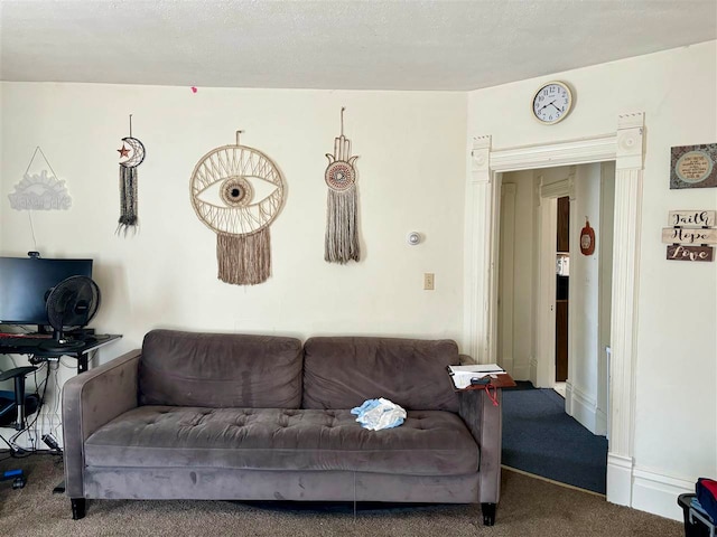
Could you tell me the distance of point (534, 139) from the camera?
99.6 inches

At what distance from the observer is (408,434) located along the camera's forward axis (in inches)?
80.9

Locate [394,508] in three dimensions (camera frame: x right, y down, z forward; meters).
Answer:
(0.19, 1.25, 2.19)

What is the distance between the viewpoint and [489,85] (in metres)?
2.66

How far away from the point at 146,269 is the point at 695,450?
10.9 ft

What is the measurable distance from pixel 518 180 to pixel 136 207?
11.7 ft

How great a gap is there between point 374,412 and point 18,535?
1.76 meters

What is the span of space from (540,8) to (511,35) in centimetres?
23

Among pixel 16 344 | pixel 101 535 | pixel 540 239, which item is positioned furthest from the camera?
pixel 540 239

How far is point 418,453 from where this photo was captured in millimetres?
1981

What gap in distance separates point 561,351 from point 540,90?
120 inches

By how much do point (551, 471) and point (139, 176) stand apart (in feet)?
10.7

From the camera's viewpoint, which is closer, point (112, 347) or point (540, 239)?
point (112, 347)

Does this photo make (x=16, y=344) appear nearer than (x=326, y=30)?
No

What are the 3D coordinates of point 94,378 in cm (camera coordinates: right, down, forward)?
(-134, 56, 215)

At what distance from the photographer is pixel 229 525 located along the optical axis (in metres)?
2.06

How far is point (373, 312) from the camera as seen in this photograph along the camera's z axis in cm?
283

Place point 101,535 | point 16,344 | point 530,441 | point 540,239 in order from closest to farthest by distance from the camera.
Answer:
1. point 101,535
2. point 16,344
3. point 530,441
4. point 540,239

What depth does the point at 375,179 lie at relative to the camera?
9.22 ft

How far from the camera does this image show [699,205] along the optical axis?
210 centimetres

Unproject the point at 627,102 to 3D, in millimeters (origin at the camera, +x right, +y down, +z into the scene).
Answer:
(1446, -893, 2268)

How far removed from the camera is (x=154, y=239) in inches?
111

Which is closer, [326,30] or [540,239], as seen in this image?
[326,30]
